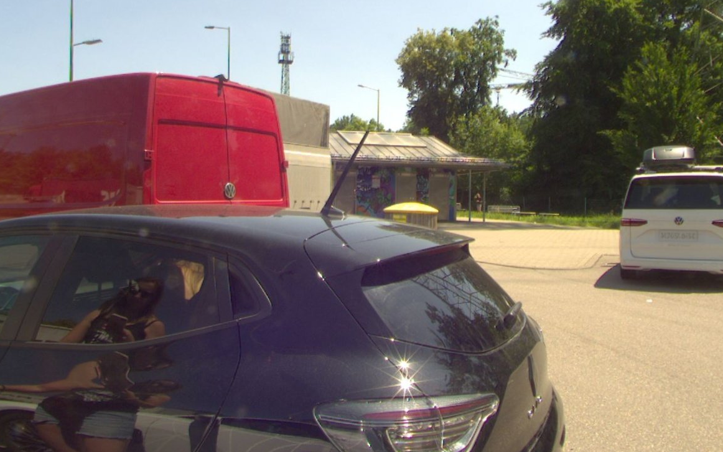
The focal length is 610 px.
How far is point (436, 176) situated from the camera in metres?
30.4

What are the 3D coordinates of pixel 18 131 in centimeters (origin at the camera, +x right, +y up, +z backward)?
(-340, 90, -586)

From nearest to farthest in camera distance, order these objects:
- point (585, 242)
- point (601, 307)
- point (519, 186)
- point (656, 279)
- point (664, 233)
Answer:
1. point (601, 307)
2. point (664, 233)
3. point (656, 279)
4. point (585, 242)
5. point (519, 186)

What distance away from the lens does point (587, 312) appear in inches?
324

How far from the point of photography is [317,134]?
9.28 m

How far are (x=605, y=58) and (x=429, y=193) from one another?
28452 millimetres

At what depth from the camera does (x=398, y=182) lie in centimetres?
2997

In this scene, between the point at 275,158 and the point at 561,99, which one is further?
the point at 561,99

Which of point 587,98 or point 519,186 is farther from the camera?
point 519,186

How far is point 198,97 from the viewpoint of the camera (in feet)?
17.1

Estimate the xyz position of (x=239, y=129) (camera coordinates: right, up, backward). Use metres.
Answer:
(-1.14, 0.87, -5.58)

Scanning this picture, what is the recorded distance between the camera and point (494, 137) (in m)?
48.3

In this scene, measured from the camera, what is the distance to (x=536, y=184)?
190 ft

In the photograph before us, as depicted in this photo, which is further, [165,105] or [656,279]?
[656,279]

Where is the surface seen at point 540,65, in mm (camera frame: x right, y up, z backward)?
(16511, 14325, -56775)

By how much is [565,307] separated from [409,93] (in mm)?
61305

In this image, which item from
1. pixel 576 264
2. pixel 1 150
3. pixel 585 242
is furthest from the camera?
pixel 585 242

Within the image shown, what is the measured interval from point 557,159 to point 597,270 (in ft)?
134

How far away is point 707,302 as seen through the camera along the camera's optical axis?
29.4 feet

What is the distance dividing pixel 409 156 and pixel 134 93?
24217 mm

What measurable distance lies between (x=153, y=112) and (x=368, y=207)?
2482cm

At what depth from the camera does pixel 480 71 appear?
6292 cm

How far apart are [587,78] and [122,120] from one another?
49.9 meters
